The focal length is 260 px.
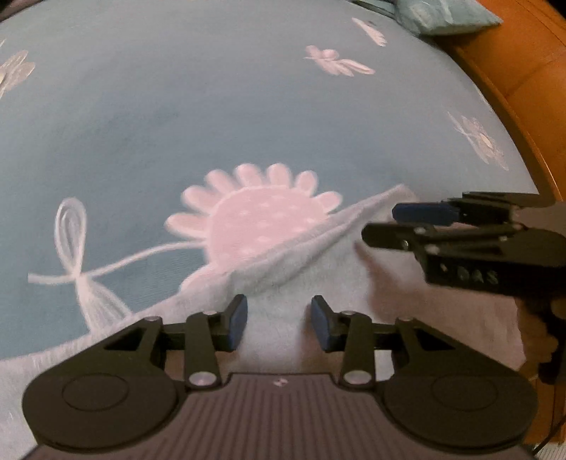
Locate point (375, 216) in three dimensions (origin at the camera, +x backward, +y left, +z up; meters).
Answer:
(-0.219, -0.083, 0.022)

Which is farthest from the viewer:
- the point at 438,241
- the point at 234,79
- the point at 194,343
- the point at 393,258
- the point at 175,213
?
the point at 234,79

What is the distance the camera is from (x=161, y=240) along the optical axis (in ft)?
0.542

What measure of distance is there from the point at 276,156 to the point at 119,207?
0.134 metres

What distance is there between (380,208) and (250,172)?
0.118 meters

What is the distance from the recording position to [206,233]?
6.96 inches

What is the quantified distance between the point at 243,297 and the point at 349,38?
50.7 cm

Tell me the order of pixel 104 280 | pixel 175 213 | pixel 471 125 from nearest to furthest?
1. pixel 104 280
2. pixel 175 213
3. pixel 471 125

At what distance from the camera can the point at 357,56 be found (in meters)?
0.354

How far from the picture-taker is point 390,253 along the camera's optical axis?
0.672 ft

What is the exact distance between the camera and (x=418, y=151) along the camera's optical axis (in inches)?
11.67

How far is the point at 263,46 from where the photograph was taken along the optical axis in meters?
0.284

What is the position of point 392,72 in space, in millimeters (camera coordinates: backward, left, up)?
(-377, -206, 308)

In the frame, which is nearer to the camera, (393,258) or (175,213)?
(175,213)

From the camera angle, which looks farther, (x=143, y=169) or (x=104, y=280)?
(x=143, y=169)

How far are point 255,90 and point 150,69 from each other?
0.393 ft

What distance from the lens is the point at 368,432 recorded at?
4.3cm

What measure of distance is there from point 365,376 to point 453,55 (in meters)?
1.086

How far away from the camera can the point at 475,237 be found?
0.342 feet

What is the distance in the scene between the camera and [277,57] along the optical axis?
28.1 cm

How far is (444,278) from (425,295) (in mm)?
105

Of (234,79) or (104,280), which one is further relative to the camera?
(234,79)

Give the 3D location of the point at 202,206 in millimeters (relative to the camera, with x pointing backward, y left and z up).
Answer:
(-183, 55, 25)
